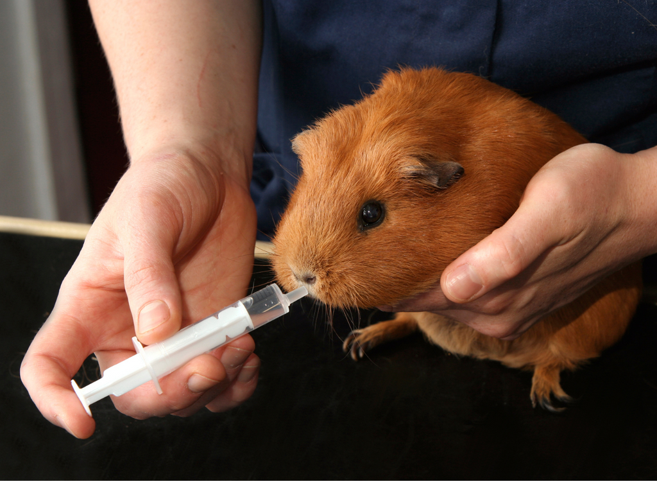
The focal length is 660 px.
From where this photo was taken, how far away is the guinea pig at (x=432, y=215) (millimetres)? 330
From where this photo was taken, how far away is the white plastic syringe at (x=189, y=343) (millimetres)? 312
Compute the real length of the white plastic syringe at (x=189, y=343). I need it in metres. 0.118
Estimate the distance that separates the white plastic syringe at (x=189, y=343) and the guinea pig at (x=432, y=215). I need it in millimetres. 134
